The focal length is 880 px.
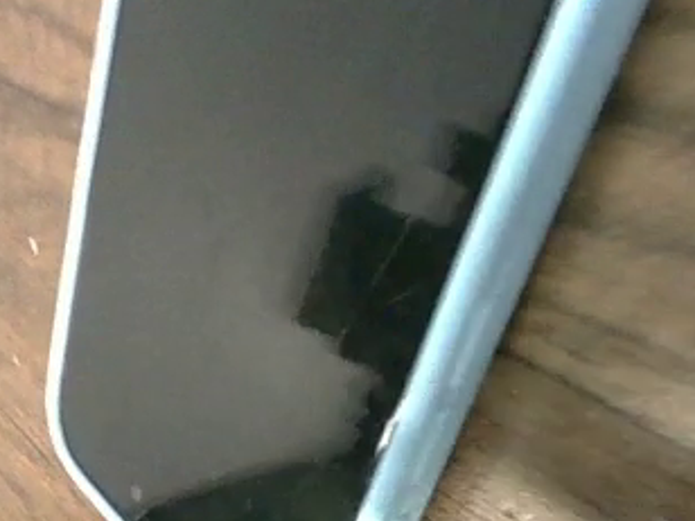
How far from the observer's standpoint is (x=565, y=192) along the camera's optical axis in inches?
3.99

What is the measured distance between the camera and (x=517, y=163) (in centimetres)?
9.1

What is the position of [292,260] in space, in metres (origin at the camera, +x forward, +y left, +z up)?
(0.113, 0.007, 0.000)

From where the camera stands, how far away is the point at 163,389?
0.134m

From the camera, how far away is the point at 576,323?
101mm

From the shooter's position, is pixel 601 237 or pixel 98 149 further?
pixel 98 149

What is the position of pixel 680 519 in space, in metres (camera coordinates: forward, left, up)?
(0.094, -0.034, -0.027)

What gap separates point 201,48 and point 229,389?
47 mm

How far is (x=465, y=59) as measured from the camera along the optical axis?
0.094 meters

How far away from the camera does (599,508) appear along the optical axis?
0.100m

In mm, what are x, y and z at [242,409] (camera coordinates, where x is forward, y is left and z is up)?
(121, 15, -21)

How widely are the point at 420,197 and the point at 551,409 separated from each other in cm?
2.9

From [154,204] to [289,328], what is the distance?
1.29 inches

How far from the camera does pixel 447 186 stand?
0.315 ft

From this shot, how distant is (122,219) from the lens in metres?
0.137

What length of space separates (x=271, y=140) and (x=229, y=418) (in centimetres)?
3.9

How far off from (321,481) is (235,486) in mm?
18

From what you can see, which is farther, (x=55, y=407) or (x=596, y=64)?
(x=55, y=407)

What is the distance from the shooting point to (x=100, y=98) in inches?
5.46

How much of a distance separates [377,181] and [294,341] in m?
0.024

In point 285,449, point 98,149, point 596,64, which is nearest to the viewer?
point 596,64

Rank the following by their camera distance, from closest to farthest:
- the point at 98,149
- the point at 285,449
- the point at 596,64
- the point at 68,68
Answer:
1. the point at 596,64
2. the point at 285,449
3. the point at 98,149
4. the point at 68,68

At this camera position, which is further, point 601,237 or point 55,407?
point 55,407
